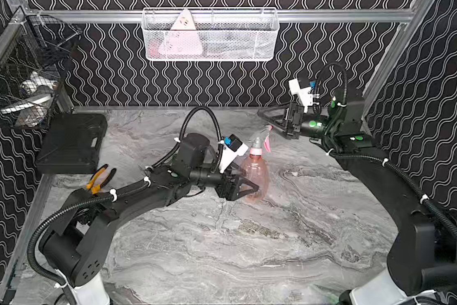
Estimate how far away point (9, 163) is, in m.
0.908
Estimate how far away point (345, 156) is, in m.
0.627
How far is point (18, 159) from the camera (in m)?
0.937
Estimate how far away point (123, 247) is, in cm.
88.6
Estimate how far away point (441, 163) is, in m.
0.839
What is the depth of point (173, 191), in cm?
65.5
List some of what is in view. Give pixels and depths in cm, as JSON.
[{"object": "black wire mesh basket", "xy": [23, 87], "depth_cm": 85.9}, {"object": "white items in basket", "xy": [37, 92], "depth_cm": 88.5}, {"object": "black plastic case", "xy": [72, 142], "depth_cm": 105.8}, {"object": "pink triangle card", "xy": [181, 38], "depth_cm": 91.6}]
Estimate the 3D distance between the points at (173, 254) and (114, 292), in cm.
18.0
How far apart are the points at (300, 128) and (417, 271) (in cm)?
35.6
